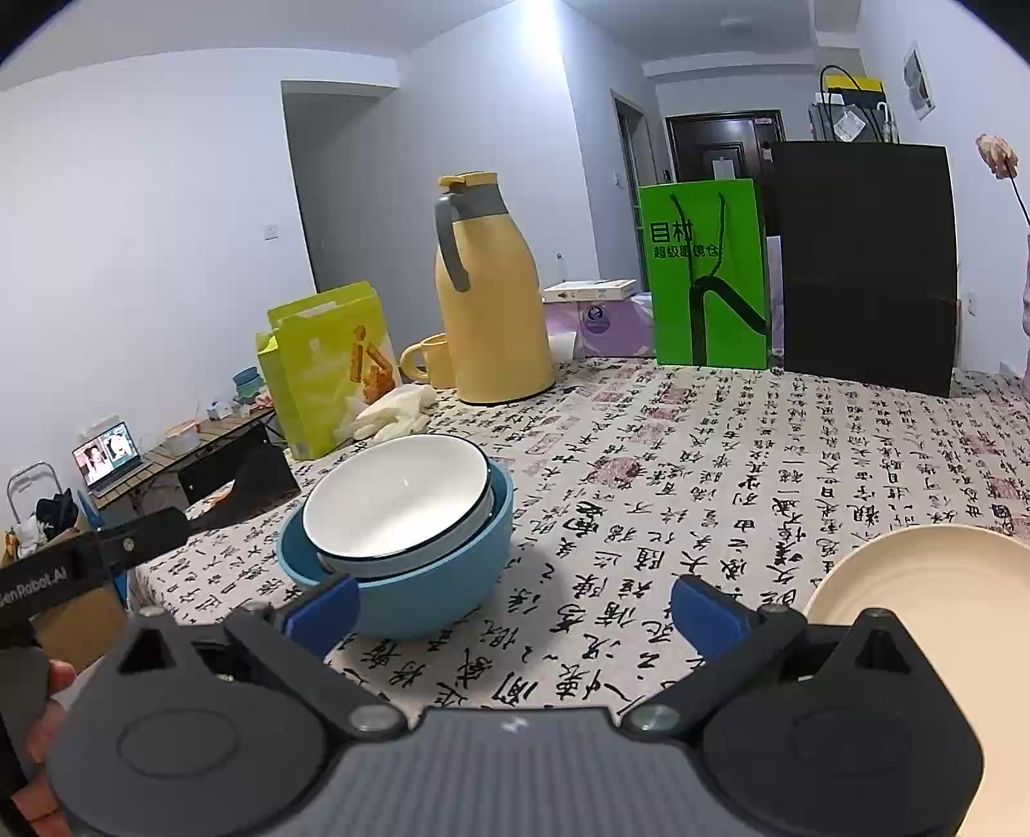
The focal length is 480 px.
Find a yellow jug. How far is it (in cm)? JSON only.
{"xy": [488, 289], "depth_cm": 59.5}
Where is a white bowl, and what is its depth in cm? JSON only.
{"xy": [402, 492], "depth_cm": 31.7}
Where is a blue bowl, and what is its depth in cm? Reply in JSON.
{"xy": [416, 602], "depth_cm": 24.0}
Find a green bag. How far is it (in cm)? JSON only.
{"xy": [702, 230], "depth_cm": 59.0}
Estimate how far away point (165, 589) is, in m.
0.37
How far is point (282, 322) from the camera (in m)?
0.53
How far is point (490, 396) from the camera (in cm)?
66.3
